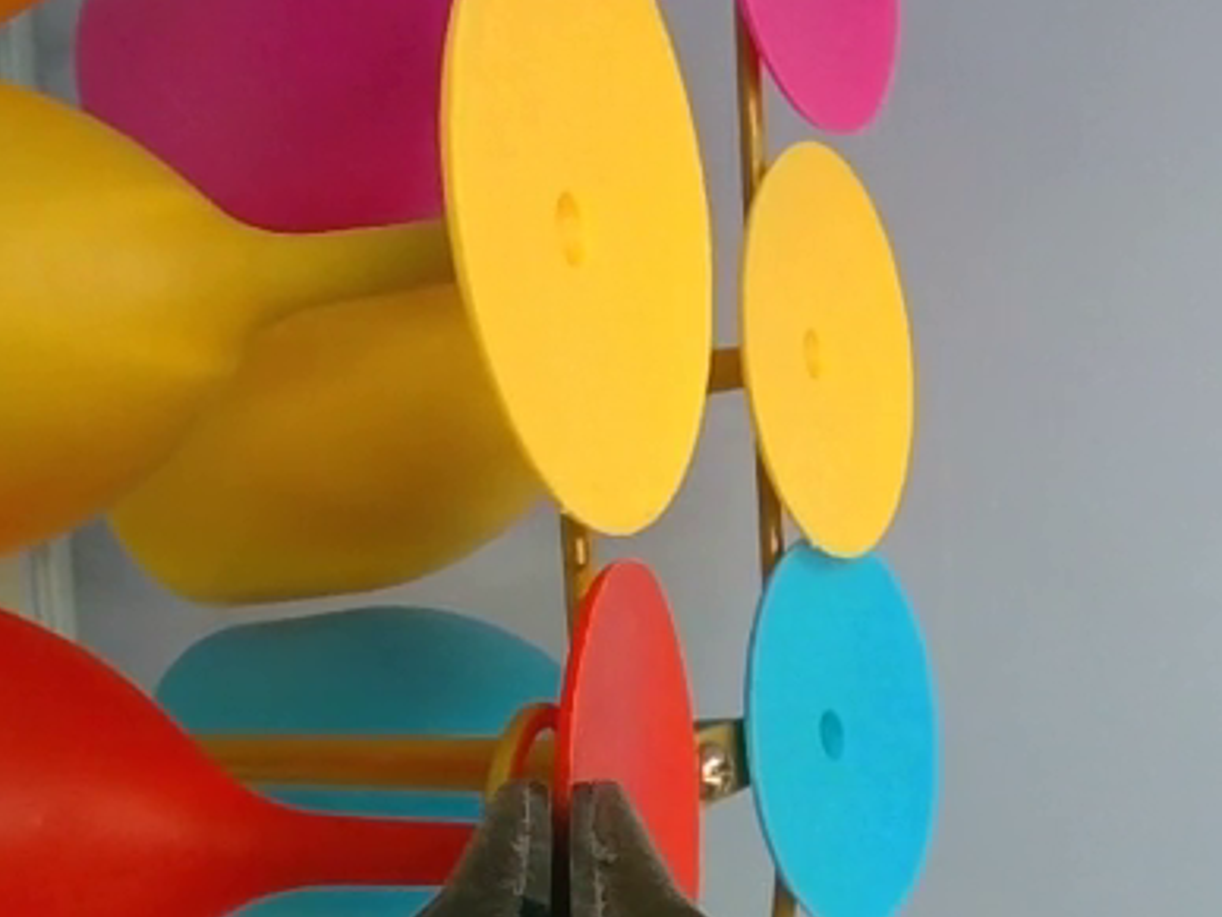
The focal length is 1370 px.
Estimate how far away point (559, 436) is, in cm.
15.4
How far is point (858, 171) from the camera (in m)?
0.381
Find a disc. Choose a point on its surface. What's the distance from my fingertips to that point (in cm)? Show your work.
Where the fingertips would meet: pixel (558, 802), depth ≈ 15.0 cm
Disc: pixel (820, 275), depth ≈ 25.0 cm
Ahead = object depth - fingertip depth = 25.0 - 15.0 = 10.0 cm
Right of the fingertips ≈ 4.7 cm
Down from the fingertips ≈ -8.6 cm
Distance = √(ahead² + right² + down²) = √(10.0² + 4.7² + (-8.6)²) = 14.0 cm
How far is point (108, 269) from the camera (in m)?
0.183
